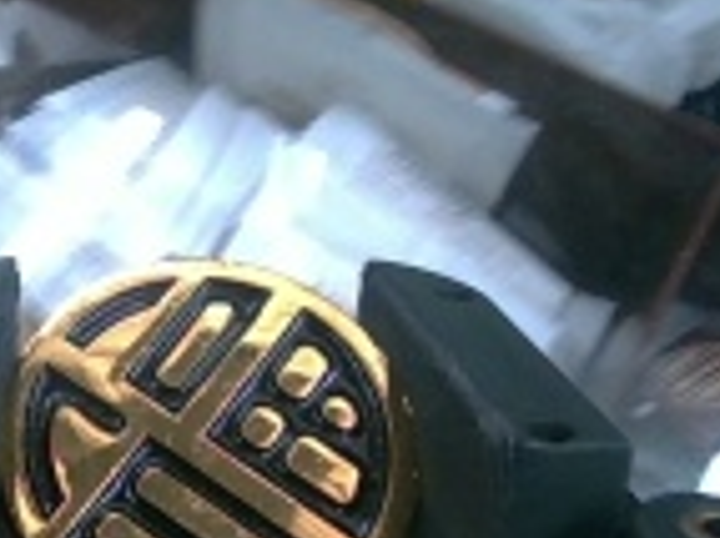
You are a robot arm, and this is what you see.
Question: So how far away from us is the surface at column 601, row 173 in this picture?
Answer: 216 millimetres

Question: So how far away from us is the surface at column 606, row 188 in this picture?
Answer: 217 millimetres

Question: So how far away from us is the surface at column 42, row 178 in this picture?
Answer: 208 millimetres

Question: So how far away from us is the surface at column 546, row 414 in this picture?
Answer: 83 millimetres

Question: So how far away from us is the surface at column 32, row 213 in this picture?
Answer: 203 millimetres

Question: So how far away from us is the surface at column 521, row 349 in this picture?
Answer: 94 millimetres

